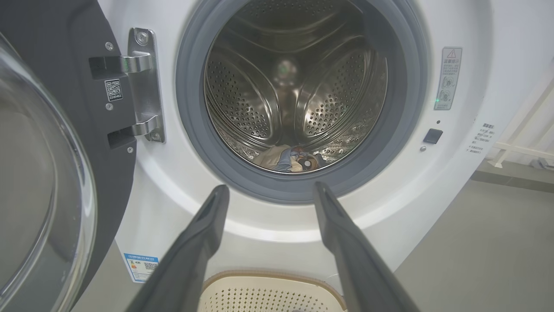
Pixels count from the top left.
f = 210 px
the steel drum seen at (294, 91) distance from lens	59.7 cm
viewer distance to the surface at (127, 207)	33.3 cm
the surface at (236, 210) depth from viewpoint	36.6 cm
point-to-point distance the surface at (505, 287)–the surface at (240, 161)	91.0 cm
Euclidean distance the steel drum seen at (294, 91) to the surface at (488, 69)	41.6 cm
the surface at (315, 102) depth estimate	61.3 cm
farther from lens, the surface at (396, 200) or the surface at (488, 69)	The surface at (396, 200)
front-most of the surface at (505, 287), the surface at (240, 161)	The surface at (240, 161)
